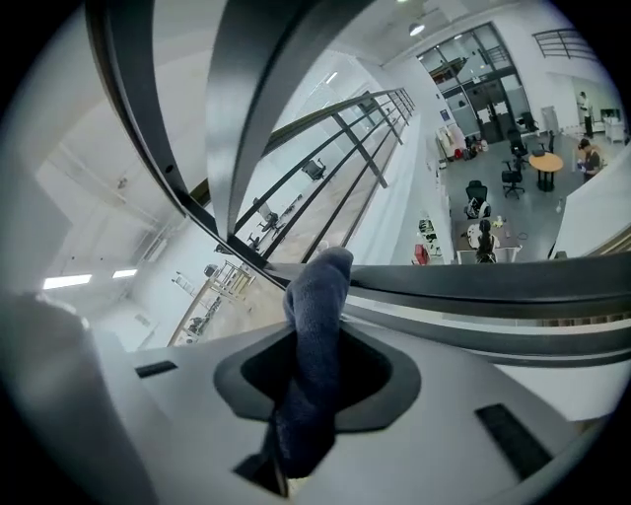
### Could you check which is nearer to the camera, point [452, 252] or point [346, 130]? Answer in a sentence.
Point [346, 130] is closest.

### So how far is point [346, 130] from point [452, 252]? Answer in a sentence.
They're about 3.89 m apart.

